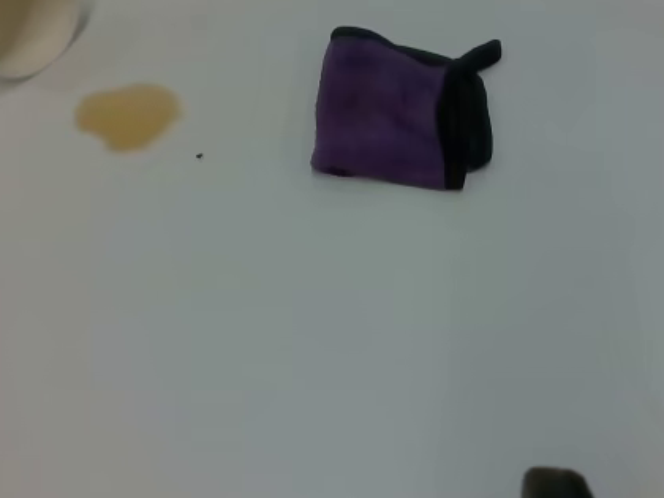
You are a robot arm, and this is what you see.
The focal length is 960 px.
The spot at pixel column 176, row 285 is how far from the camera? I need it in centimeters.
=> It's about 55.4 cm away.
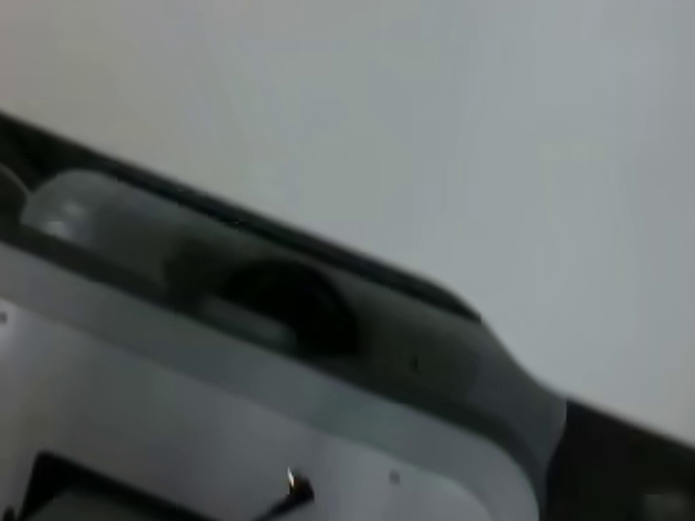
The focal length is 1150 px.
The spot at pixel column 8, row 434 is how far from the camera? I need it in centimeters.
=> It's about 79.6 cm away.
